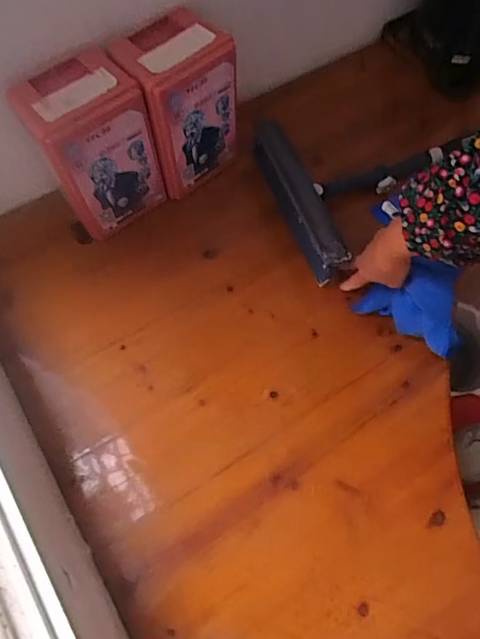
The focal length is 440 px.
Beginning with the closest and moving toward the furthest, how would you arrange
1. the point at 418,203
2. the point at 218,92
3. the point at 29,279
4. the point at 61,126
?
the point at 418,203 → the point at 61,126 → the point at 218,92 → the point at 29,279

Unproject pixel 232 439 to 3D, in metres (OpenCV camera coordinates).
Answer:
(-0.009, 0.160, 0.592)

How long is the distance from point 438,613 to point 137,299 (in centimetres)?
55.6

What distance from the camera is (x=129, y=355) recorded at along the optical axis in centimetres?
63.2

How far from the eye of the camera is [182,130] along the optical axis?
616mm

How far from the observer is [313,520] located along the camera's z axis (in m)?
0.559

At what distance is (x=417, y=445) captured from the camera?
0.590 meters

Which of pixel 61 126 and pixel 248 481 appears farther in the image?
pixel 248 481

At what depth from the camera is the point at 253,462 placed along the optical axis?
1.909 ft

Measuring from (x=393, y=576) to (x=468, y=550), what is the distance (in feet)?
0.328

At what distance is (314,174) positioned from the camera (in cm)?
79.6

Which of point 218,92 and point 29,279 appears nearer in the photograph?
point 218,92

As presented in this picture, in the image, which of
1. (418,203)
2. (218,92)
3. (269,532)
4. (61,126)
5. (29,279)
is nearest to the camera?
(418,203)

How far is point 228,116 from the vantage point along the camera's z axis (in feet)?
2.201

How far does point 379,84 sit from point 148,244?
53.4 centimetres

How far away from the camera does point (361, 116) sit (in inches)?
31.89

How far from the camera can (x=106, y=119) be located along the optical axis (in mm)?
536

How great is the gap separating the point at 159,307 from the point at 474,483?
0.632 meters

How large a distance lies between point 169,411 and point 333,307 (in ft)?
0.929

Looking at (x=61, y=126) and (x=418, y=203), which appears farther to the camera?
(x=61, y=126)

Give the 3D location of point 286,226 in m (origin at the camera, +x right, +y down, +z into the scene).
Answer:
(0.075, -0.150, 0.713)

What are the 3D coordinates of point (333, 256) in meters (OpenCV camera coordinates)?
(0.128, -0.086, 0.610)

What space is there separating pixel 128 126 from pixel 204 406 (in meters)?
0.378
